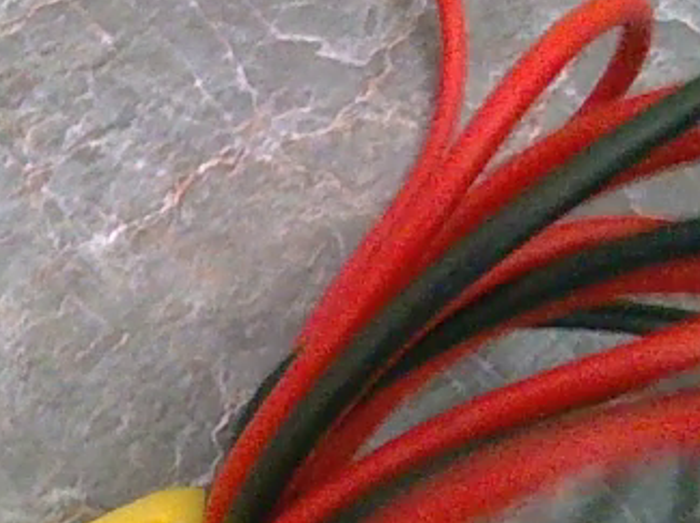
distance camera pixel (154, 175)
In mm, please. 103 mm.
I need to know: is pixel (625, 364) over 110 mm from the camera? No.
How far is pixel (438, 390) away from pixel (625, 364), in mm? 43 mm.
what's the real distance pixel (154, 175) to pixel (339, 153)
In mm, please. 24 mm.
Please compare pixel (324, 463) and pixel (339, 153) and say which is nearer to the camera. Pixel (324, 463).
